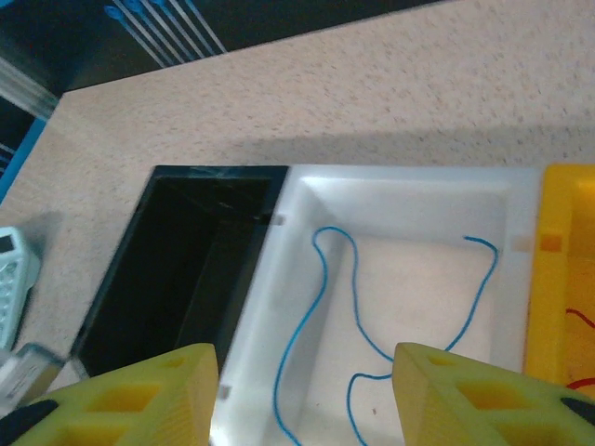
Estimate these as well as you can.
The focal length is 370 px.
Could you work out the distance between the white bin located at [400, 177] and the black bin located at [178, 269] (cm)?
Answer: 18.7 cm.
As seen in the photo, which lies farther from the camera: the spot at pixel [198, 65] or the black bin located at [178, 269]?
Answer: The spot at pixel [198, 65].
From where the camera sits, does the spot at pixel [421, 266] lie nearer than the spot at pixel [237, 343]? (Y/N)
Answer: N.
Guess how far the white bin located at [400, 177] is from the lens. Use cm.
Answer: 17.5 cm.
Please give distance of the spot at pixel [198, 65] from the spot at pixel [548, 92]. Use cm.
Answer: 38.3 cm.
